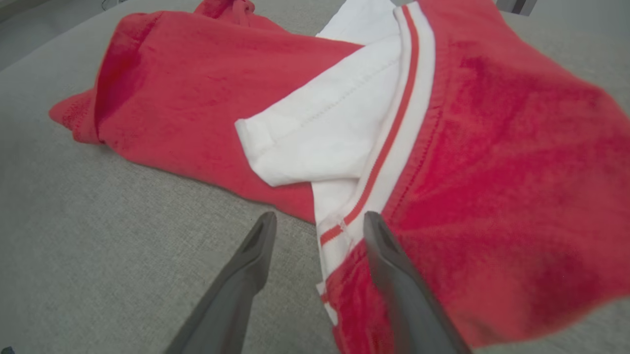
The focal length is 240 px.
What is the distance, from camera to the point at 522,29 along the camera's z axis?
0.753 ft

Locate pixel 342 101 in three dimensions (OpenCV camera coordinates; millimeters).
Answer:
(14, -48, 121)

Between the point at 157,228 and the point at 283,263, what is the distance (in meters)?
0.080

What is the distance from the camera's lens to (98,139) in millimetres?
160

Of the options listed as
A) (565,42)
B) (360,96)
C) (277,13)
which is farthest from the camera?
(277,13)

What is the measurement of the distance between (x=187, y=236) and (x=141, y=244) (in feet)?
0.092

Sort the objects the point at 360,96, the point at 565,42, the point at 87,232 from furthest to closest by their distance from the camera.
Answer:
the point at 565,42 → the point at 87,232 → the point at 360,96

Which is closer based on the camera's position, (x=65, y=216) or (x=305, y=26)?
(x=65, y=216)

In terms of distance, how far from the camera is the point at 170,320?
0.114 metres

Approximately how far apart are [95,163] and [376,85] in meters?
0.202

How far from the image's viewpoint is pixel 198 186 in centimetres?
14.9

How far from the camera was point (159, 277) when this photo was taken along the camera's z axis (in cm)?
12.5

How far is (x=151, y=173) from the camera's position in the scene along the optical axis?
0.160m

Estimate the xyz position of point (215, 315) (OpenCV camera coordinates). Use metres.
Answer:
(-0.026, 0.031, 0.064)

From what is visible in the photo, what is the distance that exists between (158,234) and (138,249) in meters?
0.013

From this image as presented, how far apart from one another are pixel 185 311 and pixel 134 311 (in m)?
0.029

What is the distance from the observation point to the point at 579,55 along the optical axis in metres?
0.195

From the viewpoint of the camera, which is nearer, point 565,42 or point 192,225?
point 192,225

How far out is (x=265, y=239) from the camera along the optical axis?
0.093 m

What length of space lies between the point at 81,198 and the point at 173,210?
77 mm

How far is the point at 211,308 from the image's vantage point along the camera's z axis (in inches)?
2.56

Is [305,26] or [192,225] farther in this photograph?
[305,26]

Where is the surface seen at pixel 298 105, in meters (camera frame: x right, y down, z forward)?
(-0.008, -0.047, 0.124)
